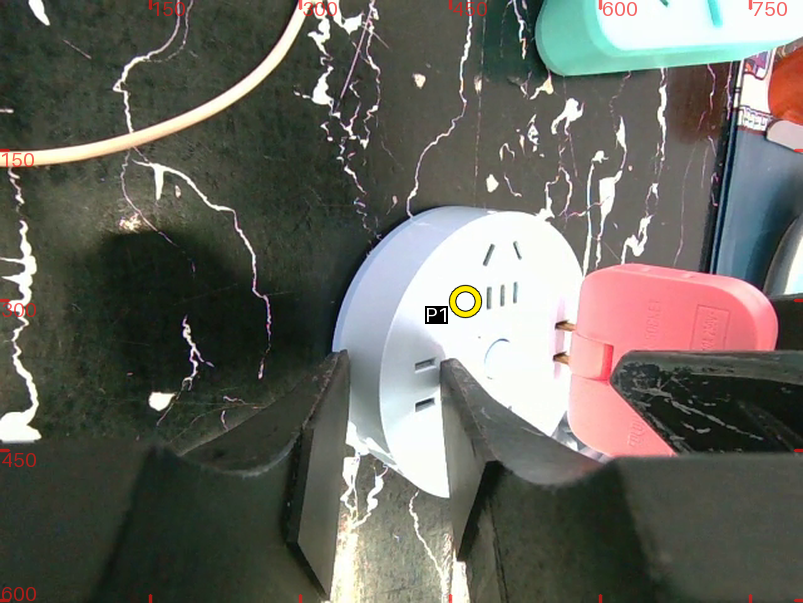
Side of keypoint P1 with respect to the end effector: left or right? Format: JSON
{"value": "right"}
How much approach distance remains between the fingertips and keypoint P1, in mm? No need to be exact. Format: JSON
{"value_mm": 18}
